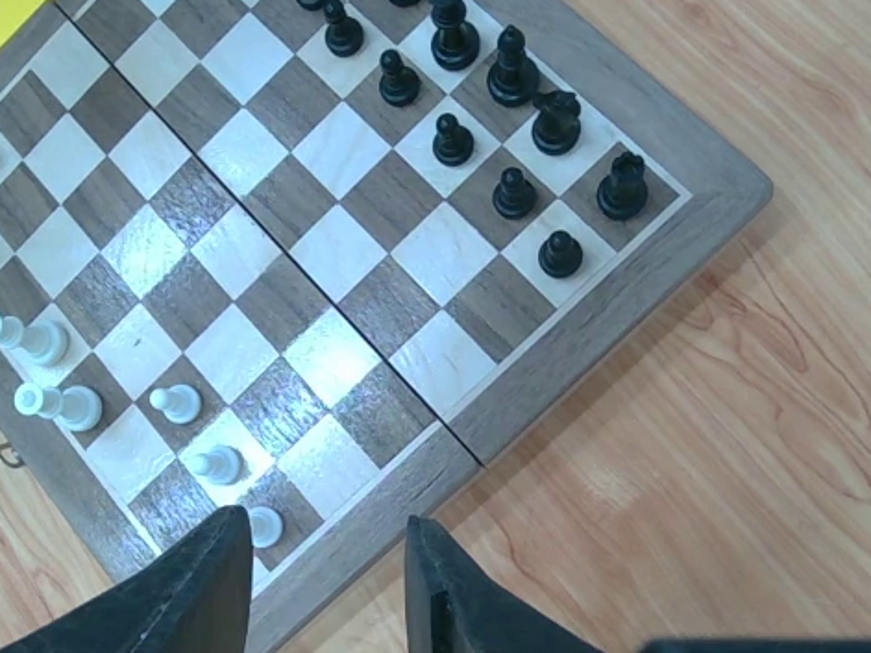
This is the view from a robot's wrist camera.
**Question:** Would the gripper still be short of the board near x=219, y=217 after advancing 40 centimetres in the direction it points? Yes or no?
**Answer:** no

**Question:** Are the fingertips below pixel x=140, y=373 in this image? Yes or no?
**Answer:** Yes.

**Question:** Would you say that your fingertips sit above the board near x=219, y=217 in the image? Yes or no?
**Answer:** No.

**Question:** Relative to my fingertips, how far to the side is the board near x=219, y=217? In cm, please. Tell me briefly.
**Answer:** Probably 5.2 centimetres to the left.

